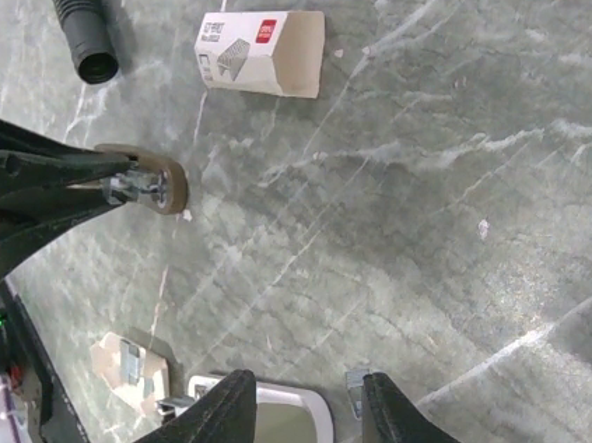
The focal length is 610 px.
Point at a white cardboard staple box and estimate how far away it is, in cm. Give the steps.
Position in the image: (261, 46)
Edge pixels: (259, 13), (259, 91)
Span in pixels = 91 − 13 = 78 px
True span ≈ 2.6 cm
Distance from the camera = focal length × true span ÷ span in pixels = 610 × 2.6 ÷ 78 = 20.3 cm
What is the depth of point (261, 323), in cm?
27.4
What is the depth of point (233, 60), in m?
0.22
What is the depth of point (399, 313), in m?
0.21
